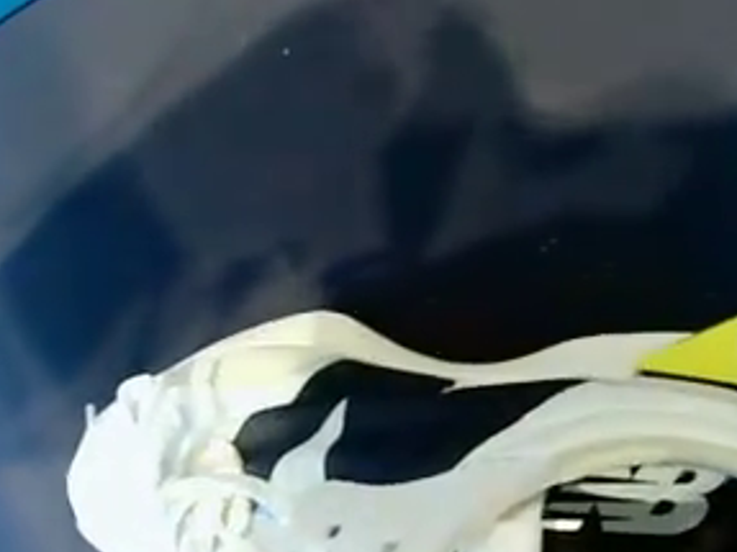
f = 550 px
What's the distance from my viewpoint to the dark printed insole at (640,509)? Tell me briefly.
Estimated at 0.138 metres.
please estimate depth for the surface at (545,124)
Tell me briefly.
Somewhere near 0.185 metres.
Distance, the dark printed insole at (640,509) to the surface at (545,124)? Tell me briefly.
Around 0.135 metres, point to point.
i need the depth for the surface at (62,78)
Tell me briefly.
Around 0.246 metres.
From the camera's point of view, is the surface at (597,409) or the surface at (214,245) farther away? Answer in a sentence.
The surface at (214,245) is farther.
